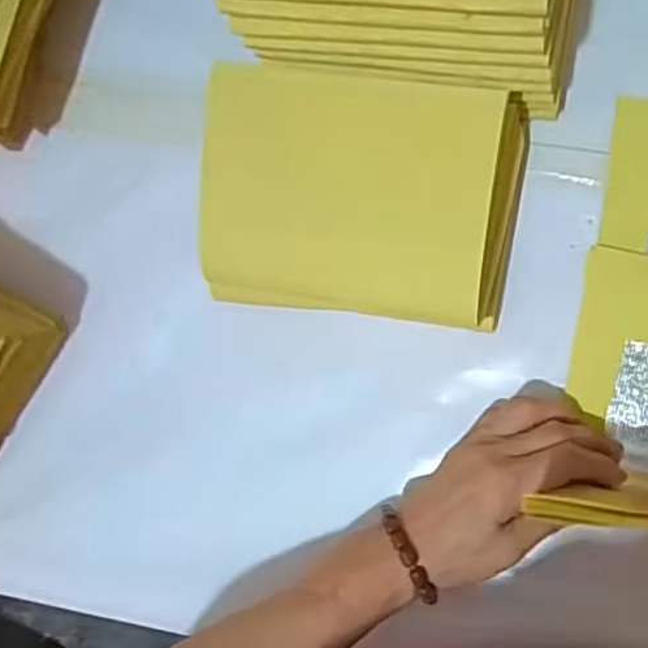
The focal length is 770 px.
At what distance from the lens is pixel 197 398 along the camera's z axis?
1.838 feet

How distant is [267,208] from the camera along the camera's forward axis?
0.448 m

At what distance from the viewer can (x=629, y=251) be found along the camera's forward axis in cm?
40.8

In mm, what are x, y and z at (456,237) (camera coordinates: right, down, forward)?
(69, -42, 397)

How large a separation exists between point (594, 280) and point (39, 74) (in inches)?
14.23

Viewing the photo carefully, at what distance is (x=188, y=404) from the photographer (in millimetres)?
559

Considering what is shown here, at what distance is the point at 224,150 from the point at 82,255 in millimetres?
133

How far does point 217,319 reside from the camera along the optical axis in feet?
1.810

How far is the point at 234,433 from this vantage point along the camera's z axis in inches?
22.62

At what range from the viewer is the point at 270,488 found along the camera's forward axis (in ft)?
1.930

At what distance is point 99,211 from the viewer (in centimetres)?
54.0

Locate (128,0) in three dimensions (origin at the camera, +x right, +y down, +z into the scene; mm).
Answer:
(-108, -188, 539)

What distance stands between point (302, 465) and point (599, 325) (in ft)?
0.866

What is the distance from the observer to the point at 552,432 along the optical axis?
37.7 cm

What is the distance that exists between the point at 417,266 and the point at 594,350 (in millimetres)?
109

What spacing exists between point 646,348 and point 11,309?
37.0 cm

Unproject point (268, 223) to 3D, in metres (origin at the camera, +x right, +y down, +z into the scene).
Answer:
(-0.025, -0.051, 0.447)
